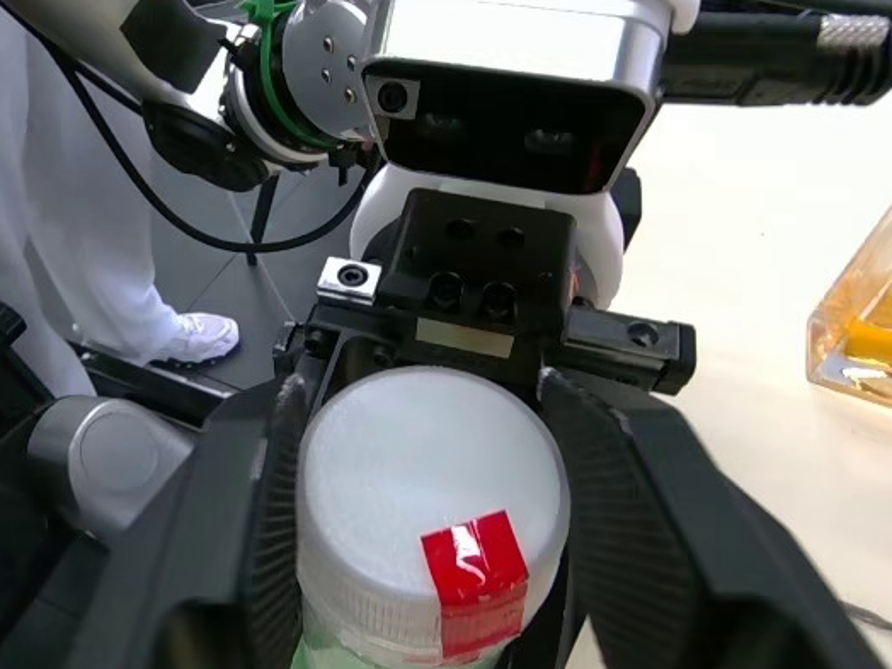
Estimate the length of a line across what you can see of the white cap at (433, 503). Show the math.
True size: about 4.2 cm
Edges: (433, 368), (433, 668)
Size in pixels = 668 - 368 = 300 px
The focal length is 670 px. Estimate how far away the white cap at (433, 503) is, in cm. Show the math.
Depth = focal length * true size / size in pixels = 670 * 4.2 / 300 = 9.4 cm
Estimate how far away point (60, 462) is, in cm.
42.9
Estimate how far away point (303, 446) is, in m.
0.096
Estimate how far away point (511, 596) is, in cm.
8.2
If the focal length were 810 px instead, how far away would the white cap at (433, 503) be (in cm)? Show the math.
Depth = focal length * true size / size in pixels = 810 * 4.2 / 300 = 11.3 cm
